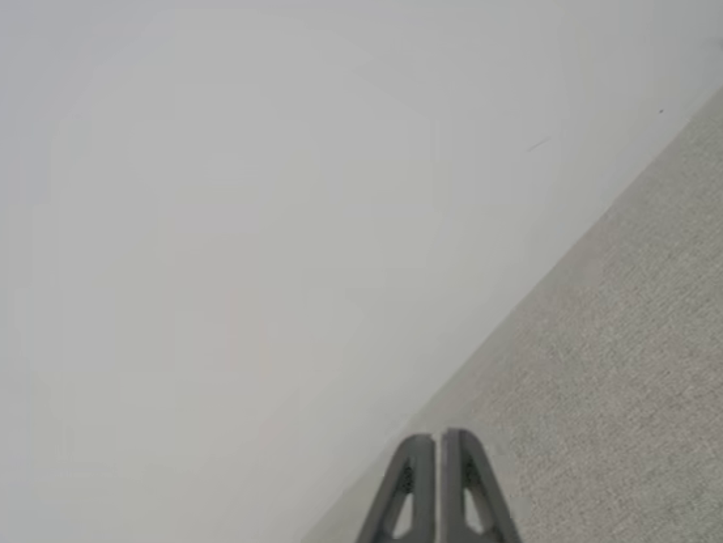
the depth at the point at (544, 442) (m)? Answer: 0.288 m.
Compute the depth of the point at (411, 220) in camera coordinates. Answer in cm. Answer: 50.1 cm.
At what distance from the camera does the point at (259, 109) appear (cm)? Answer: 47.7 cm.
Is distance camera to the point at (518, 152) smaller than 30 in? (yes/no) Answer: Yes.
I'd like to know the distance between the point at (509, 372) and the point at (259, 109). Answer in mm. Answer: 259 mm.
